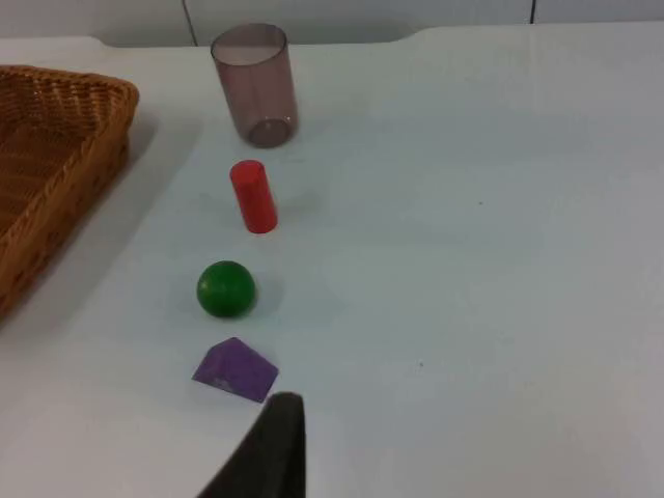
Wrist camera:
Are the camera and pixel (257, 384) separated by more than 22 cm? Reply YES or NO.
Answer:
YES
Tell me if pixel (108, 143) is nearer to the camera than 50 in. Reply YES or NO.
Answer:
YES
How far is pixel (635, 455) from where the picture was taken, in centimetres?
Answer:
Close to 39.1 cm.
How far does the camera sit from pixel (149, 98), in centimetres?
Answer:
Close to 70.8 cm.
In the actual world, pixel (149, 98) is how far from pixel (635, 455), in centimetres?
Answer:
That's roughly 58.6 cm.
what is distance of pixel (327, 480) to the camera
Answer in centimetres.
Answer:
It's roughly 40.2 cm from the lens.
